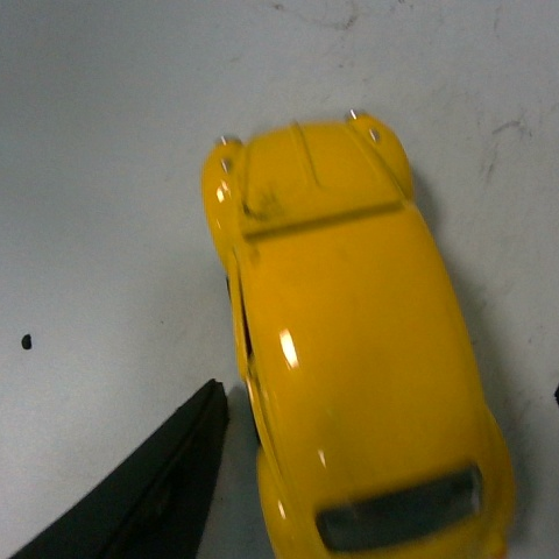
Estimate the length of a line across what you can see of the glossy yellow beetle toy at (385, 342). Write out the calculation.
Actual size: about 4.4 cm
Edges: (239, 371), (466, 327)
Apparent size = sqrt((466 - 239)^2 + (371 - 327)^2) = 231 px
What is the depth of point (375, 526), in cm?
7.3
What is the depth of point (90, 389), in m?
0.10
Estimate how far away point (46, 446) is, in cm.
9.9
